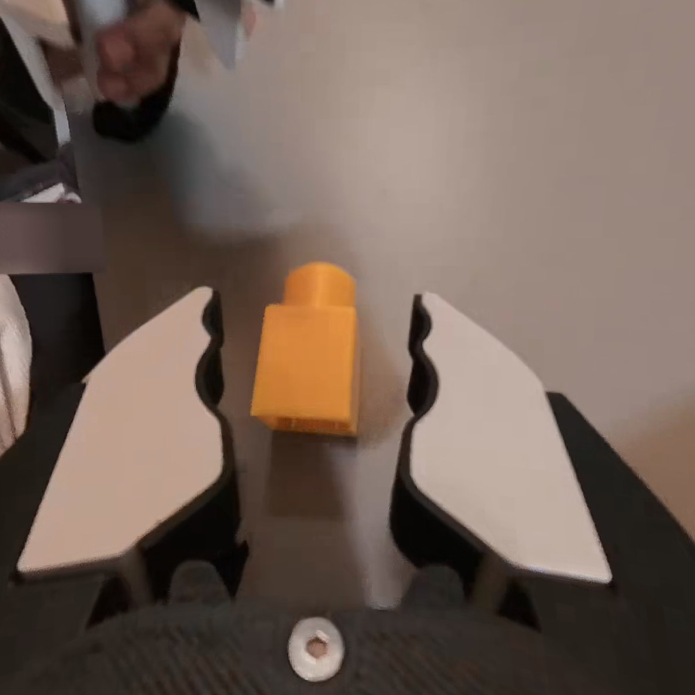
Along the viewing direction, how far away is the block seen at (310, 361) (cm)? Use a full sentence. The depth of the block seen at (310, 361) is 15 centimeters.
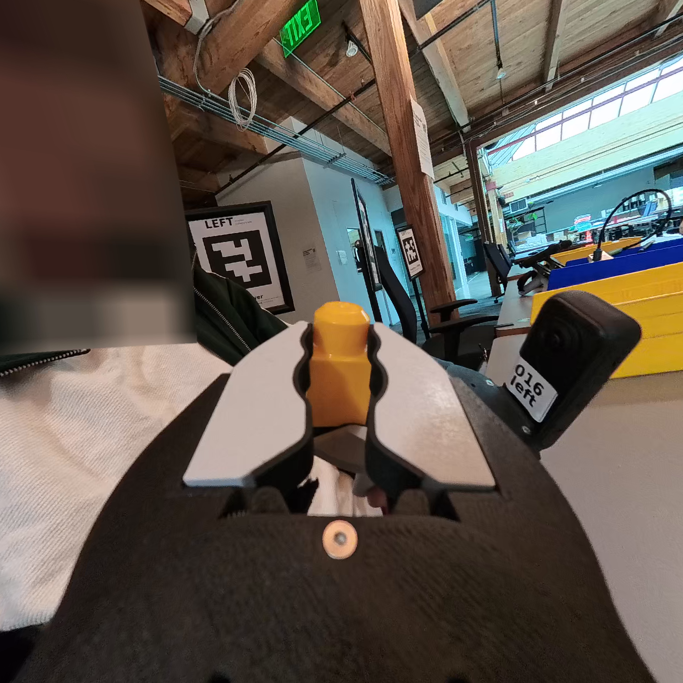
Along the viewing direction, how far away is the yellow block seen at (339, 373) (cm)? Use a full sentence. The depth of the yellow block seen at (339, 373) is 13 centimeters.
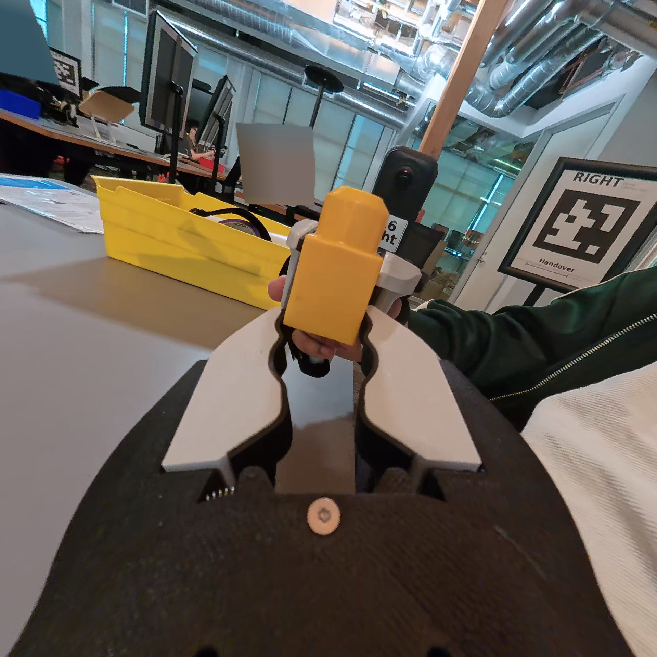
Along the viewing direction, how far away is the yellow bin seen at (170, 227) (cm)? Use a full sentence. The depth of the yellow bin seen at (170, 227) is 36 centimeters.
